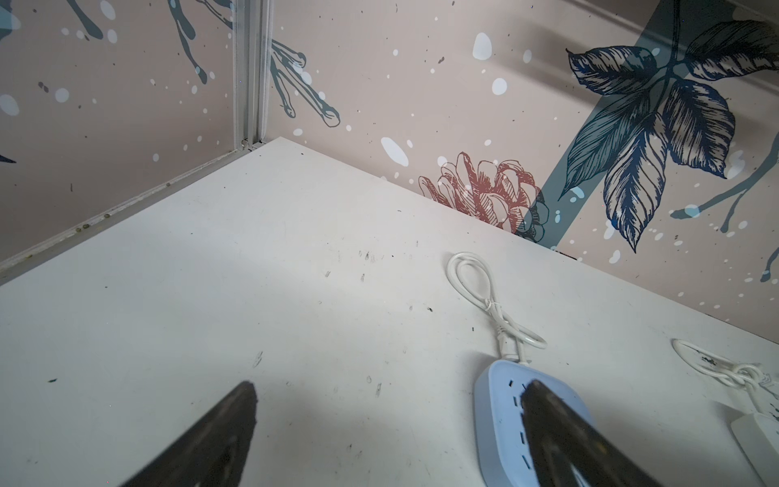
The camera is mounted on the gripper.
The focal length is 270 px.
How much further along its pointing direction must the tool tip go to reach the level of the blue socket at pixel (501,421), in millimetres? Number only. 65
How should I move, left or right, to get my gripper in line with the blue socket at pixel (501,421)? right
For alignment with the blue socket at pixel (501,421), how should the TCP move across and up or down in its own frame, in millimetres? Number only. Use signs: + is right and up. [88, -122]
